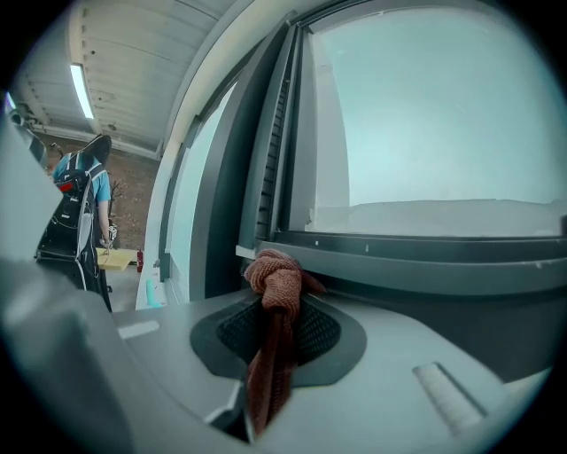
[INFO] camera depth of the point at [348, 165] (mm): 155
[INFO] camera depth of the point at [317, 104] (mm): 194
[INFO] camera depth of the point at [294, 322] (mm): 77
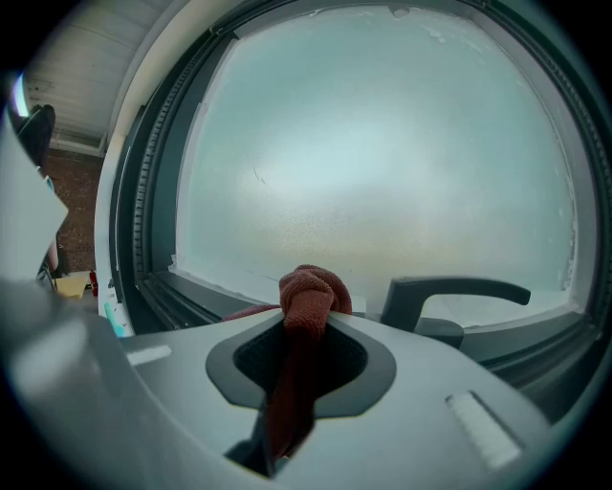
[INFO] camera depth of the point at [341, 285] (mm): 101
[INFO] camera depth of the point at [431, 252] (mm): 105
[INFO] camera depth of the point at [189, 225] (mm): 221
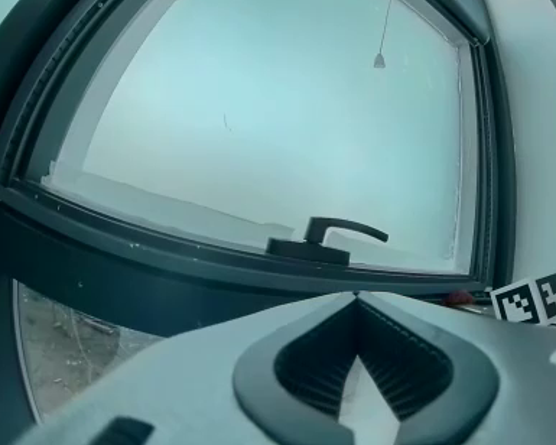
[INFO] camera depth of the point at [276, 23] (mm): 307
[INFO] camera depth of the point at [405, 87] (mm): 368
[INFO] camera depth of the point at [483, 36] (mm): 324
